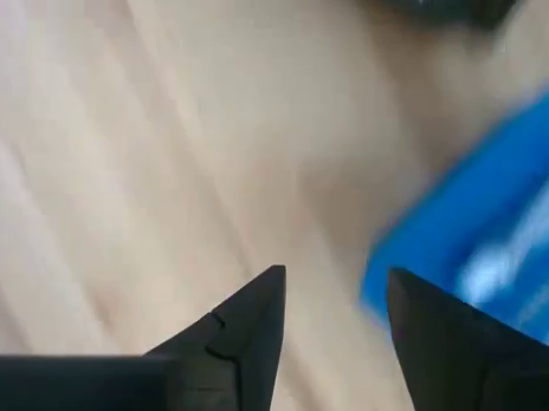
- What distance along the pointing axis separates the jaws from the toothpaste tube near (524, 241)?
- 4 inches
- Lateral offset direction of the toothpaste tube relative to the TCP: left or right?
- right
